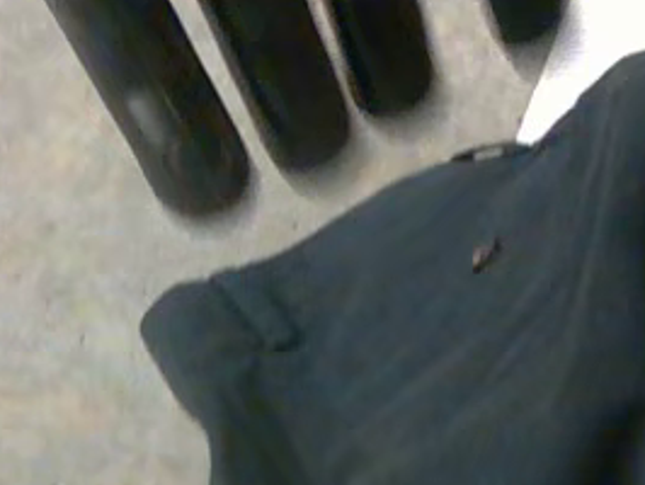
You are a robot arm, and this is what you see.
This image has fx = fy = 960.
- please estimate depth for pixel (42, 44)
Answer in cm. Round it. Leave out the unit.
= 51
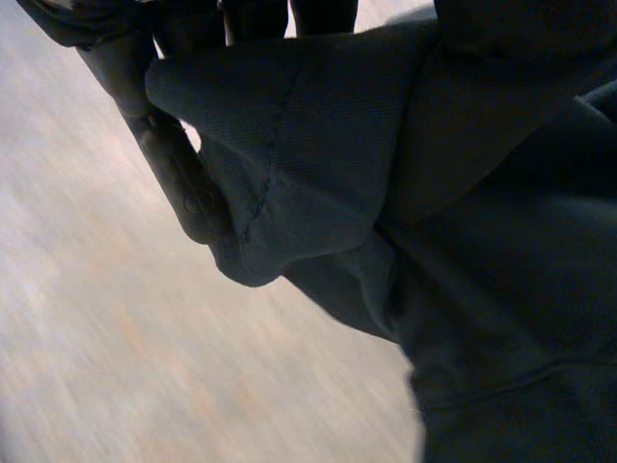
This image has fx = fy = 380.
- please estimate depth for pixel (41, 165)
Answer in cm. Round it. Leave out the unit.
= 73
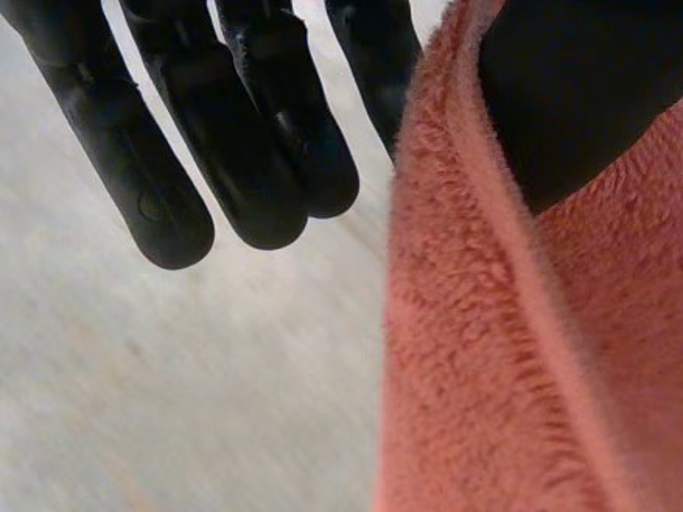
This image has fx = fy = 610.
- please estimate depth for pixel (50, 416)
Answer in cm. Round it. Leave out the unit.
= 63
